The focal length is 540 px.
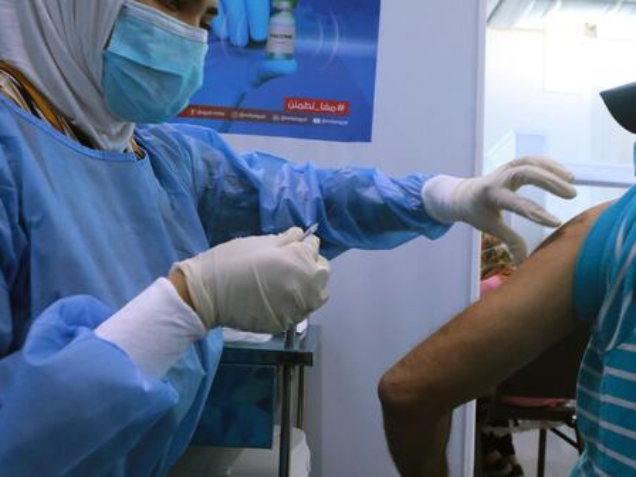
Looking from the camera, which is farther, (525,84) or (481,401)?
(525,84)

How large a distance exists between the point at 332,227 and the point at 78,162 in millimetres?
544

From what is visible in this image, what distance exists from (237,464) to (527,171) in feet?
2.94

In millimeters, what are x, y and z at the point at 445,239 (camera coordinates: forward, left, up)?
(1577, -378, -2)

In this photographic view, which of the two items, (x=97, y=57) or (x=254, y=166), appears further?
(x=254, y=166)

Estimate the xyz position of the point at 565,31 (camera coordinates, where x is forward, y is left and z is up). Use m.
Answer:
(5.99, -2.83, 2.35)

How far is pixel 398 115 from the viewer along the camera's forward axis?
1.62 meters

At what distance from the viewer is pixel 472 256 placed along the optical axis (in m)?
1.57

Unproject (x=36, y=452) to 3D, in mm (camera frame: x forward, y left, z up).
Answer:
(497, 245, -188)

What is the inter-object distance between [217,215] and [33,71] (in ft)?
1.43

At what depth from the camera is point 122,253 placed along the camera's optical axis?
791mm

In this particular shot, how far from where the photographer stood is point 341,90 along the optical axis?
64.3 inches

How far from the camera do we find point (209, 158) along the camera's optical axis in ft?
3.73

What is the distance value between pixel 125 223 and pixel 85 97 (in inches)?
8.2

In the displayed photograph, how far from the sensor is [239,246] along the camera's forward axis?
0.67 metres

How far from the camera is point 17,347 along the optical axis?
675 millimetres

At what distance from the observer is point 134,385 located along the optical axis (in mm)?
522

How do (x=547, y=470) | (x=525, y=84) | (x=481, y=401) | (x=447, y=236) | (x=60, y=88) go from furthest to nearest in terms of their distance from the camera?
(x=525, y=84) → (x=547, y=470) → (x=481, y=401) → (x=447, y=236) → (x=60, y=88)

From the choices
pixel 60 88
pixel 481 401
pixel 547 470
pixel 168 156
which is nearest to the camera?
pixel 60 88

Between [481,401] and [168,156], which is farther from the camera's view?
[481,401]

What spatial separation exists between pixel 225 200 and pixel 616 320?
792 millimetres

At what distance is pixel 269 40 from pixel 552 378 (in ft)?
5.19

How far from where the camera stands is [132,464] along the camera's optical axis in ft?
2.18
